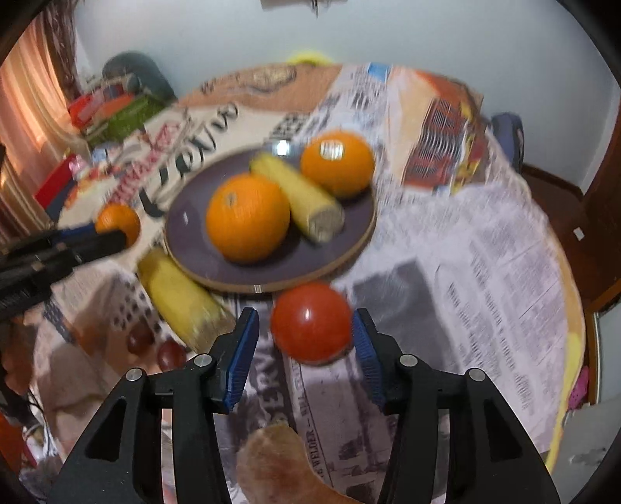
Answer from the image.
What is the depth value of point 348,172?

about 0.181 meters

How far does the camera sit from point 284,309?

about 0.119 meters

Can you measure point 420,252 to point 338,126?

about 0.223 meters

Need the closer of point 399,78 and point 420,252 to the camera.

point 420,252

